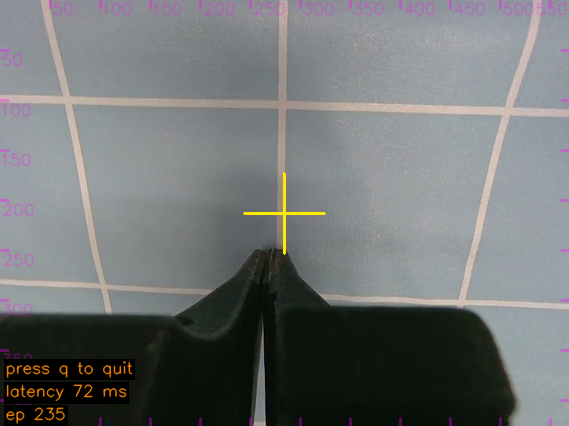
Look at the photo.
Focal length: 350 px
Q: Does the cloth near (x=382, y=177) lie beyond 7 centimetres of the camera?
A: Yep
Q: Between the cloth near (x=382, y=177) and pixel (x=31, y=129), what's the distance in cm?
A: 14.0 centimetres
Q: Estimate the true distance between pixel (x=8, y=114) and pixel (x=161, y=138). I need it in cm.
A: 6.1 centimetres
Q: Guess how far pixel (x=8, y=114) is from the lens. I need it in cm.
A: 13.5 centimetres
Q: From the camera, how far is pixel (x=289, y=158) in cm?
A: 13.6 centimetres
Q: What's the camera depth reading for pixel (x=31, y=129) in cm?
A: 13.7 centimetres
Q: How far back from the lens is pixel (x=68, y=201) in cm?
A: 14.7 centimetres
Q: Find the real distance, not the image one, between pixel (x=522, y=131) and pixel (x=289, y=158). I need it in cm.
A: 8.7 centimetres
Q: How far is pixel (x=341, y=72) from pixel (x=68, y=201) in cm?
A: 12.3 centimetres
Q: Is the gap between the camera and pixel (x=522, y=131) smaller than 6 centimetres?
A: Nope
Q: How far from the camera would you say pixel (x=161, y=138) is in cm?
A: 13.6 centimetres
